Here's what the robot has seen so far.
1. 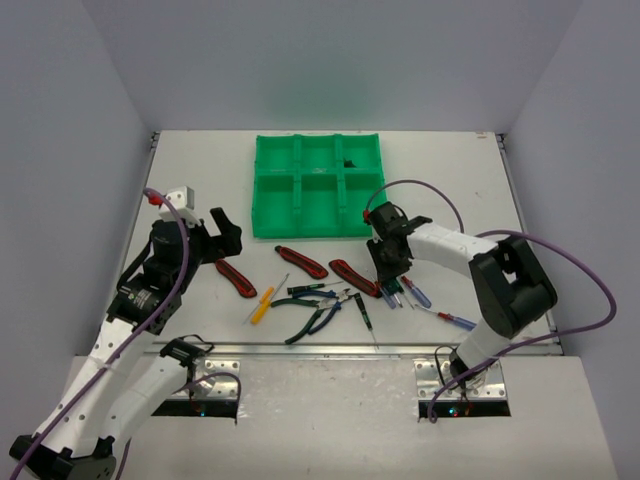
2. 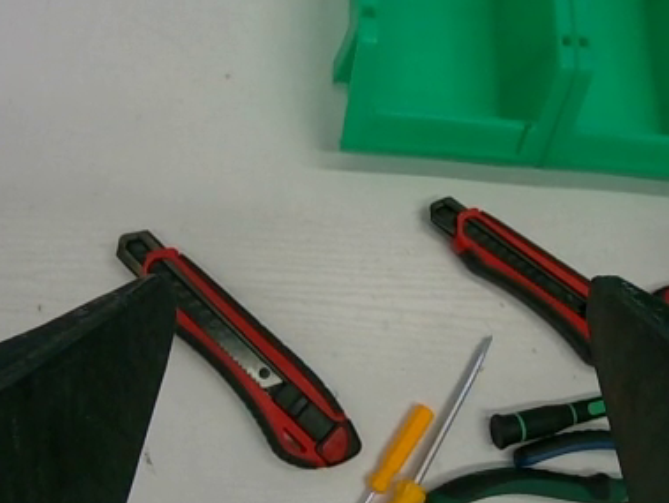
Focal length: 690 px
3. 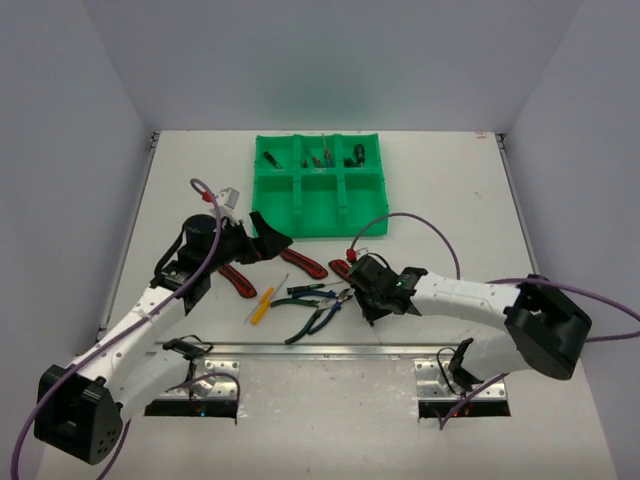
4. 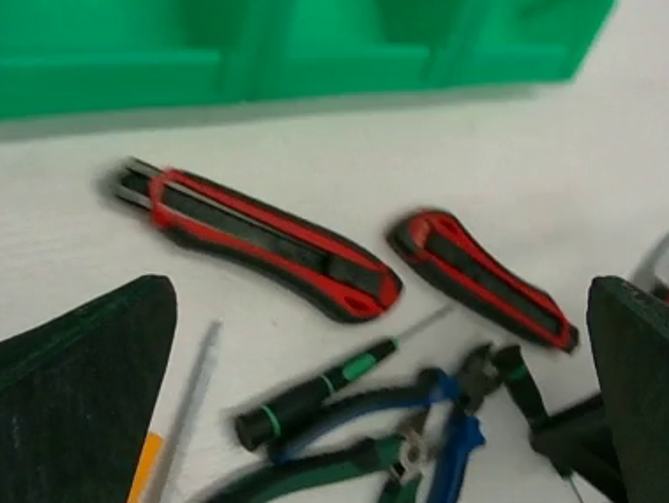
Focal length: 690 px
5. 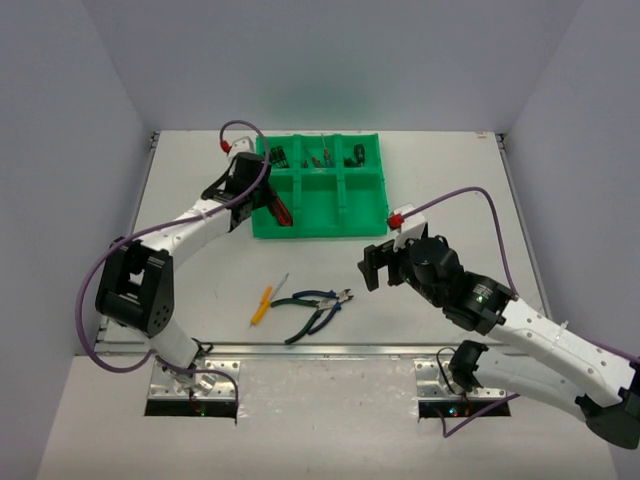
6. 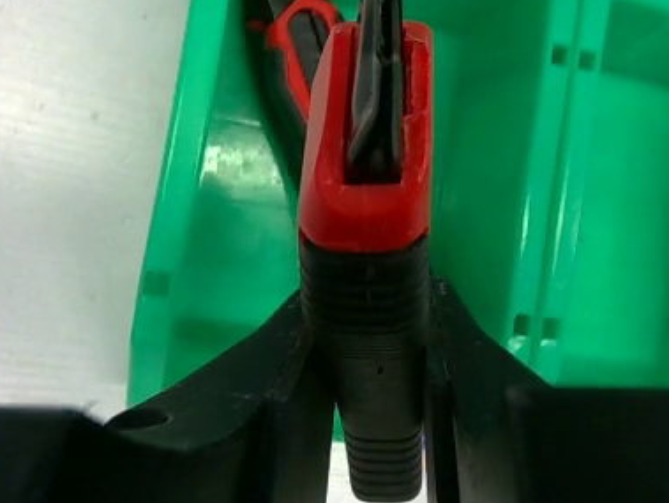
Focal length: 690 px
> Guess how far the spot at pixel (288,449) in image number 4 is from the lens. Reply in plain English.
I'd estimate 333 mm.
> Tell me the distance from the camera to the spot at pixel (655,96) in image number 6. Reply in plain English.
Approximately 304 mm.
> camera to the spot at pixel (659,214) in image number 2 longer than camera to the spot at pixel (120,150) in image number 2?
yes
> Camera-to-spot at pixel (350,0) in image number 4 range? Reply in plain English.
392 mm.
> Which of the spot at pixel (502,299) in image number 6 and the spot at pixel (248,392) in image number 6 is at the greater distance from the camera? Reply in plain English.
It would be the spot at pixel (502,299) in image number 6.
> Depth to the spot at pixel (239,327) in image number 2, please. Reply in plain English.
That's 352 mm.
